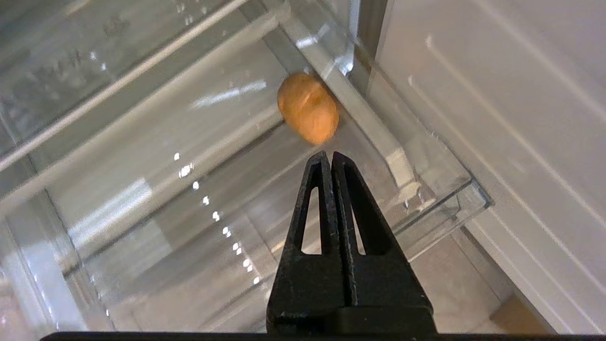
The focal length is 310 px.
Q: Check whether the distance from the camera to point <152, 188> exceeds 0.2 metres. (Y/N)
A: Y
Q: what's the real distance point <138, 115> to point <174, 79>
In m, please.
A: approx. 0.070 metres
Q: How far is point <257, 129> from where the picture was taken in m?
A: approx. 0.399 metres
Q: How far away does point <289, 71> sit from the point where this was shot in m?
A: approx. 0.392 metres
